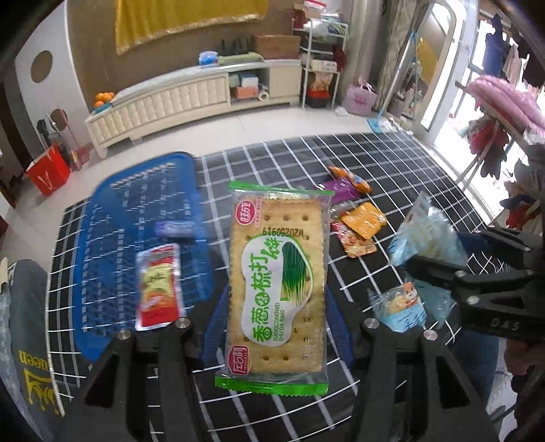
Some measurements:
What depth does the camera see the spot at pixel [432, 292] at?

118 millimeters

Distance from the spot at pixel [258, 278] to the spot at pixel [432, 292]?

129 millimeters

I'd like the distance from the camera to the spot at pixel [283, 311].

102 millimeters

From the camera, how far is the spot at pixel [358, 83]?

1390 millimeters

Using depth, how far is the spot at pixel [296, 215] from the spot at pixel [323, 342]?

73 millimeters

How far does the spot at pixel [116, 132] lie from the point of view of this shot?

1100 millimeters

